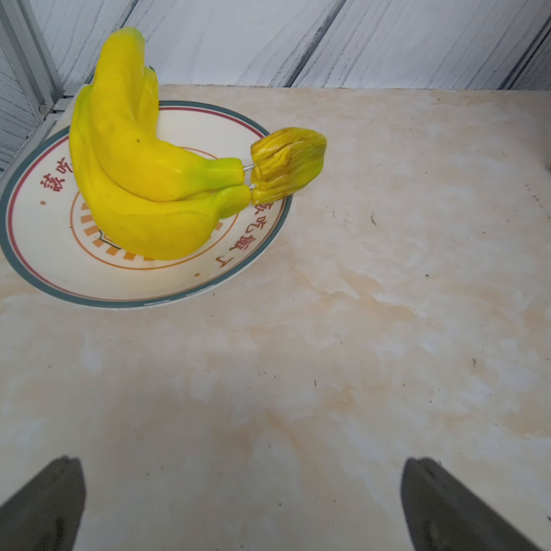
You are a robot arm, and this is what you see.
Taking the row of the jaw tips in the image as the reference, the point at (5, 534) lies below it.
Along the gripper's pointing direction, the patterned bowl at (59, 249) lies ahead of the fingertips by 139 millimetres.
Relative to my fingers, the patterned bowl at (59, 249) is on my left.
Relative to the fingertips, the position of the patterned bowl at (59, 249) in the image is higher.
